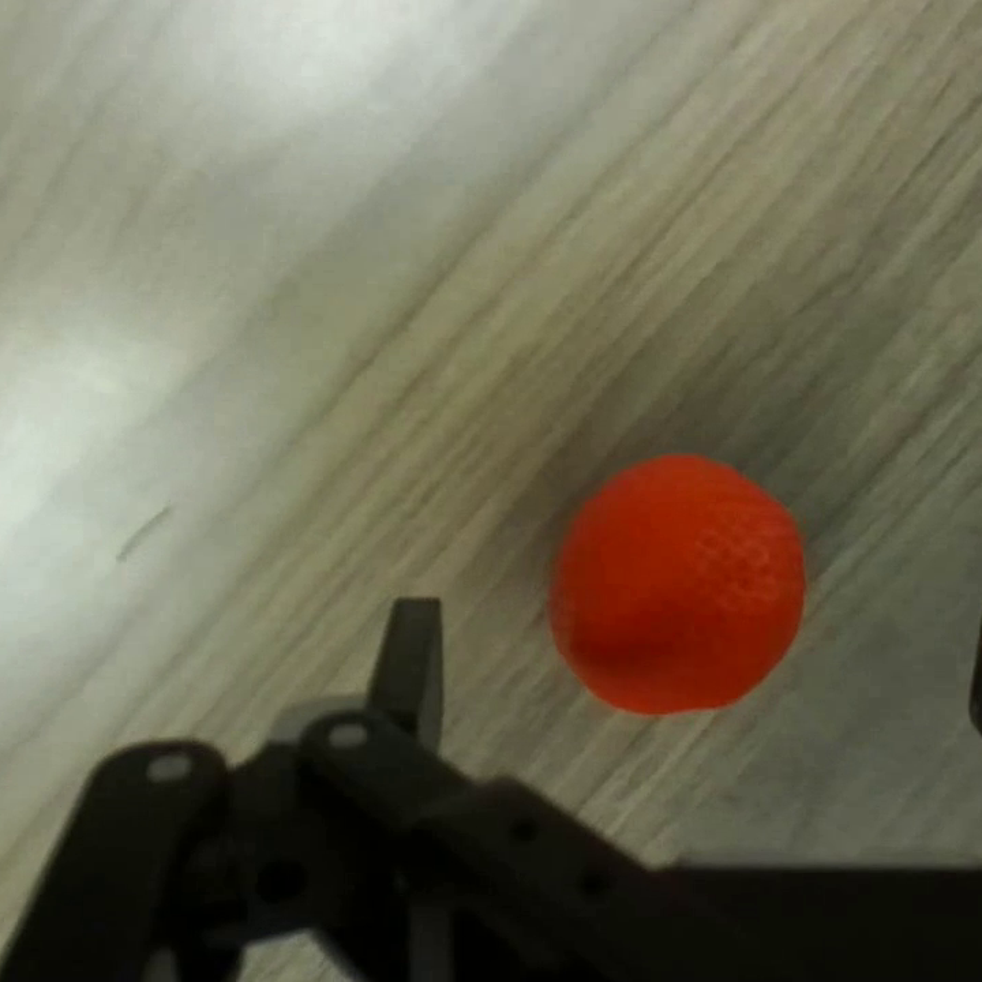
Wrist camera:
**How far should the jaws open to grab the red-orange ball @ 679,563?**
About 1.6 in across.

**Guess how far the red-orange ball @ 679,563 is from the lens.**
6.1 in or so.

